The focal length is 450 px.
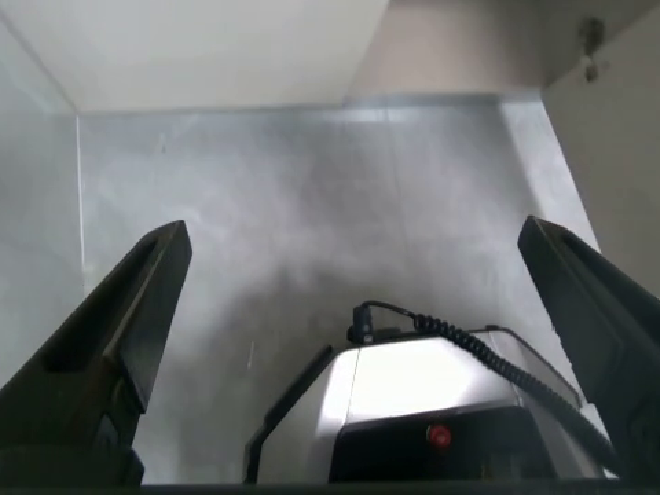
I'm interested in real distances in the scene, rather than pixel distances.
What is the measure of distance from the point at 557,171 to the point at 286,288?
616 millimetres

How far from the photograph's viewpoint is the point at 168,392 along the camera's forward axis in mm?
722

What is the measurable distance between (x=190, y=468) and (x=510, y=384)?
514 mm

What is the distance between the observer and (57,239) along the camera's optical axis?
0.638 meters

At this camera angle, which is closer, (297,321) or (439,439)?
(439,439)

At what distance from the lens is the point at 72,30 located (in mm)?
482

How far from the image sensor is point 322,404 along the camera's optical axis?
0.518 metres

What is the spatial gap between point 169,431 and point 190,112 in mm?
549

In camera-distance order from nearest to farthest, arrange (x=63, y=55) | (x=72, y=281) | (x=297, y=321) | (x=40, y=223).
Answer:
(x=63, y=55)
(x=40, y=223)
(x=72, y=281)
(x=297, y=321)

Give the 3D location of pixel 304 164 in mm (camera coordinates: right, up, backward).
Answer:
(-49, 154, -834)

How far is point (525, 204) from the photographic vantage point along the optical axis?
2.985 feet

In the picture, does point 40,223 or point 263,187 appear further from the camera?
point 263,187

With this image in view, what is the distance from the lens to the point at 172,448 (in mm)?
711

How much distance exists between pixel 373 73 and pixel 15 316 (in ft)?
1.974

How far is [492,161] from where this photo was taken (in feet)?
2.995

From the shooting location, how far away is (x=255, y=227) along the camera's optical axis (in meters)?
0.796

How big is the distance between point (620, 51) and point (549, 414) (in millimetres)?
534

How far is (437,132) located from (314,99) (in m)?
0.295

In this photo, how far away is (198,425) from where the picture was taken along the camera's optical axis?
725 mm

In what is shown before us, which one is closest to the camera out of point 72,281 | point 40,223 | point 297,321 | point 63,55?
point 63,55

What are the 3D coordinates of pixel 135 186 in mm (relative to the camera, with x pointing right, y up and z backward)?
(-336, 105, -763)

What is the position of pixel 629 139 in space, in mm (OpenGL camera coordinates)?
(455, 164, -683)

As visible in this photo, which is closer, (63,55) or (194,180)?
(63,55)
